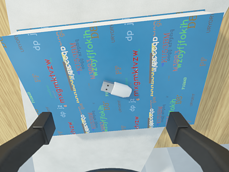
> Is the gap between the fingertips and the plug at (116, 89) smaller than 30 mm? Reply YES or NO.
NO
